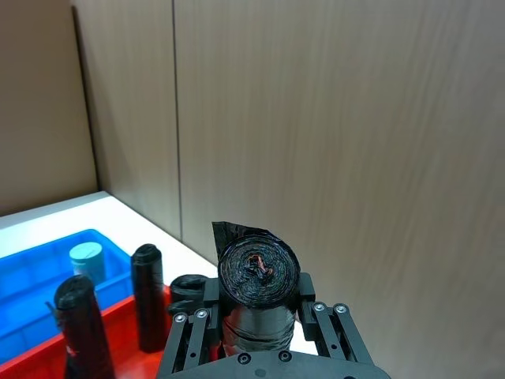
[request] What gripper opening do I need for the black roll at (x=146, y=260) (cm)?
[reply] Probably around 3.6 centimeters.
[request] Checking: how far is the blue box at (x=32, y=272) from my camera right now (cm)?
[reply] Approximately 53.0 centimeters.
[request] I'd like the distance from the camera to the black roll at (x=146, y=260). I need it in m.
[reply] The camera is 0.384 meters from the black roll at (x=146, y=260).
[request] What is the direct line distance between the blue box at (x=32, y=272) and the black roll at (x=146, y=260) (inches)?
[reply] It comes to 11.5 inches.
